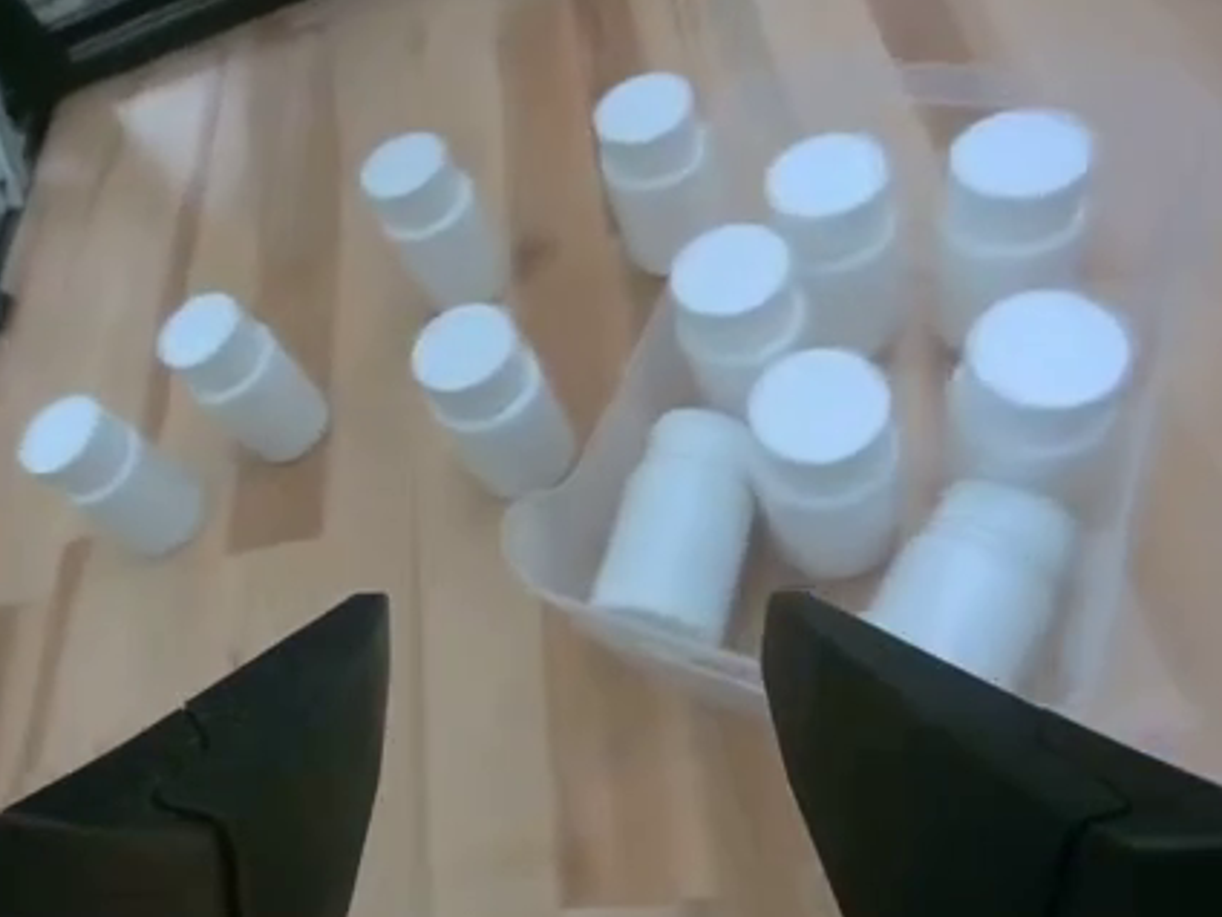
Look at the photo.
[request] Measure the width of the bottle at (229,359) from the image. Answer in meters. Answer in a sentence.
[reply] The span of the bottle at (229,359) from edge to edge is 0.037 m.
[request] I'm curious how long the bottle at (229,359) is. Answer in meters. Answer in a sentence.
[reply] The span of the bottle at (229,359) along its longest direction is 0.077 m.
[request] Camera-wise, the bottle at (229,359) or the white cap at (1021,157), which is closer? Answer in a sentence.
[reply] The bottle at (229,359) and the white cap at (1021,157) differ in depth, and the closer of them is the white cap.
